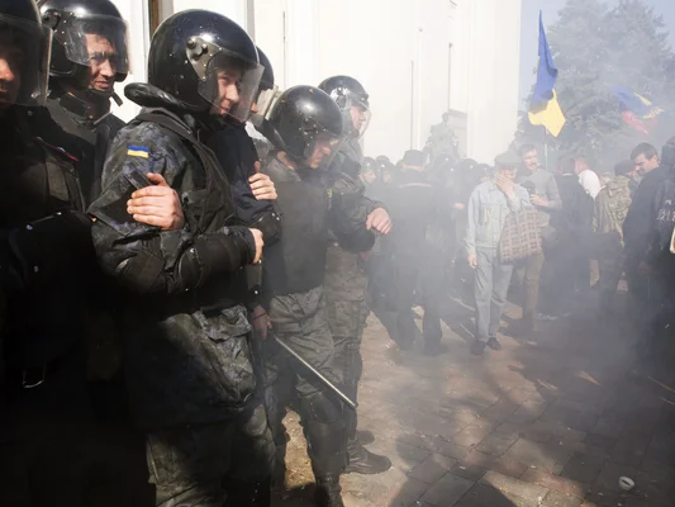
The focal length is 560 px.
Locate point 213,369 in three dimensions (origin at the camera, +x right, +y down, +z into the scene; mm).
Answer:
(-455, 424, 2043)

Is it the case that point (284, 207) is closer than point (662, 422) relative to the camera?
Yes

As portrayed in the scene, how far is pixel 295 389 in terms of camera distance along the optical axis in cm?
321

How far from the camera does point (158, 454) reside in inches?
79.6

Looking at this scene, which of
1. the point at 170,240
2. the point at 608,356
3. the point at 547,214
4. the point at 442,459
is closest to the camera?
the point at 170,240

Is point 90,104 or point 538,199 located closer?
point 90,104

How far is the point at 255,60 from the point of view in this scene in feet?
7.75

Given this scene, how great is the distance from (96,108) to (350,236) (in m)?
1.62

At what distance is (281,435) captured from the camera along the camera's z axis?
3665 mm

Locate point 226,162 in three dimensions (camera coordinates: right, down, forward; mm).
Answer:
(-527, -427, 2655)

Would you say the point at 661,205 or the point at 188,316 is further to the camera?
the point at 661,205

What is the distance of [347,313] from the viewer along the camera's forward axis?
356 centimetres

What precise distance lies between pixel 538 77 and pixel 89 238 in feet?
42.6

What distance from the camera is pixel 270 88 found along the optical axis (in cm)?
362

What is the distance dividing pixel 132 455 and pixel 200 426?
2.61 ft

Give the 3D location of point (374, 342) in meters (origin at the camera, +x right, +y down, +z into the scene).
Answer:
(0.41, 1.00, 6.27)

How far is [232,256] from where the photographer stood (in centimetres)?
201

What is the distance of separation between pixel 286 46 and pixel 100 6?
606 cm

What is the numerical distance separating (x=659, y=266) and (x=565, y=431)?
2280 millimetres

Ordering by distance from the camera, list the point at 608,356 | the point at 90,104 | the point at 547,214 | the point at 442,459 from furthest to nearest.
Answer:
the point at 547,214
the point at 608,356
the point at 442,459
the point at 90,104

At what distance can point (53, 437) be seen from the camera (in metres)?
1.96

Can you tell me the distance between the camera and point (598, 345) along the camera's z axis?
19.9 feet

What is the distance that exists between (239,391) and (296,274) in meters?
1.11
